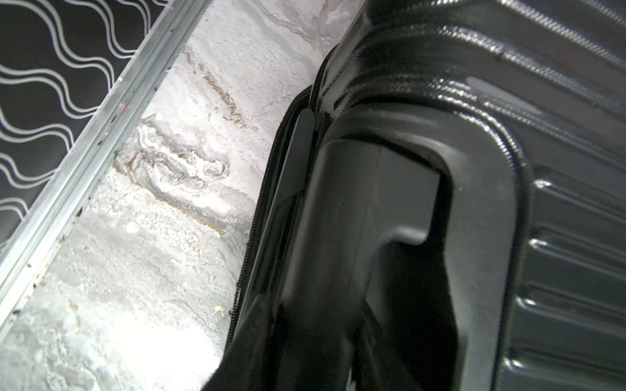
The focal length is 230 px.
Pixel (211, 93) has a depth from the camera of 26 cm.
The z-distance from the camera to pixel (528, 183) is 7 cm.
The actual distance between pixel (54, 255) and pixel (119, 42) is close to 22 cm.
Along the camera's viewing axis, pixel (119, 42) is 26 cm out.
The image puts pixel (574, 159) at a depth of 8 cm.
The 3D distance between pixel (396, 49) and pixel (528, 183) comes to 6 cm.
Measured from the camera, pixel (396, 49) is 7 cm away.
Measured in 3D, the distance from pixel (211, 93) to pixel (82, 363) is 28 cm.
